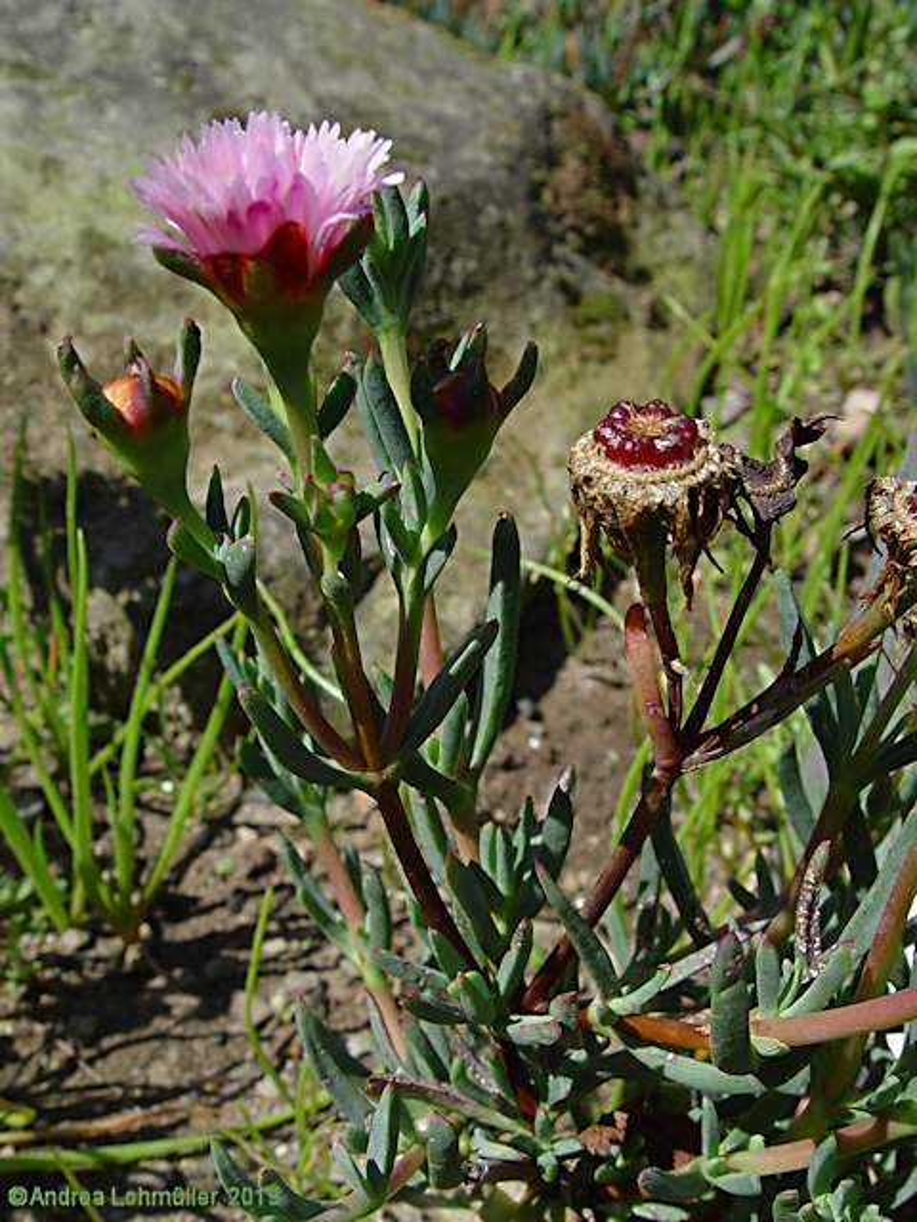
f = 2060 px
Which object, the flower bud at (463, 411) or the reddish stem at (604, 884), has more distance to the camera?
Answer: the reddish stem
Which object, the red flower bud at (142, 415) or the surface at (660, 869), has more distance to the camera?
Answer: the surface at (660, 869)
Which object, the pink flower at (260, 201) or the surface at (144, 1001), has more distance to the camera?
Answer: the surface at (144, 1001)
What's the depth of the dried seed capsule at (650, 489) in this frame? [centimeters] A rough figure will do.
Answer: 22 cm
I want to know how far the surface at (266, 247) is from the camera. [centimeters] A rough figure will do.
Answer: 20 cm
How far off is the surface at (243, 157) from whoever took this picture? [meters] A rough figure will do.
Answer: 0.21 m
